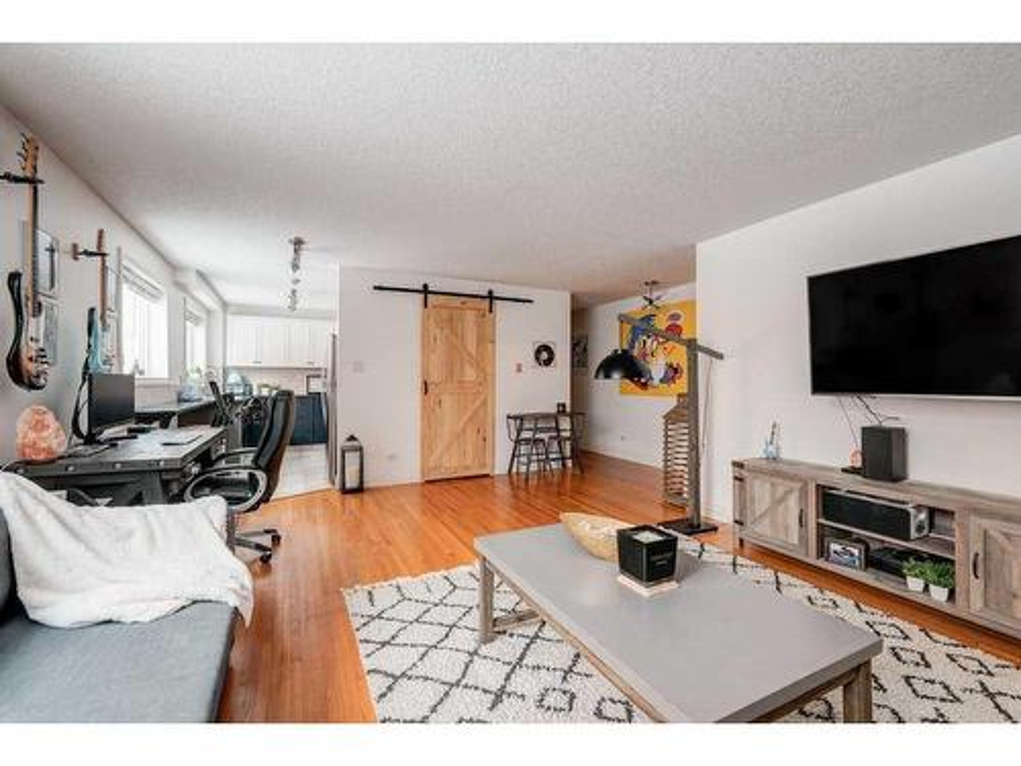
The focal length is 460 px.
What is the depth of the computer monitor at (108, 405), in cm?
254.3
